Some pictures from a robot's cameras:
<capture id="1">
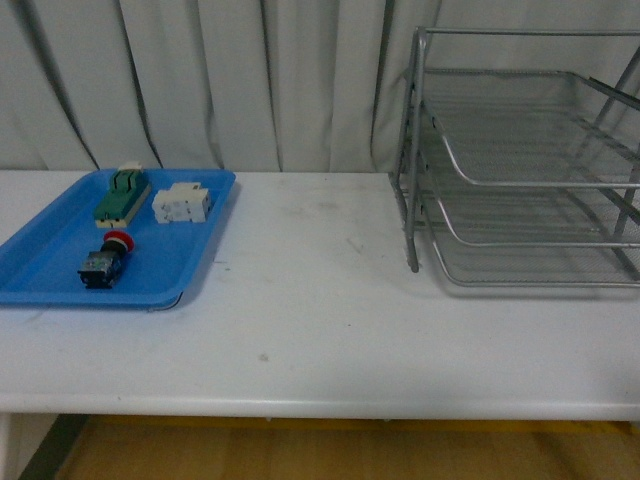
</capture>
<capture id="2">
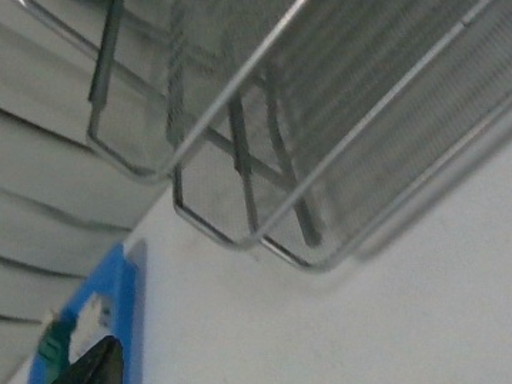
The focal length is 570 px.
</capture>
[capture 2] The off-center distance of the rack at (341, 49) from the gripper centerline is 0.041 m to the right.
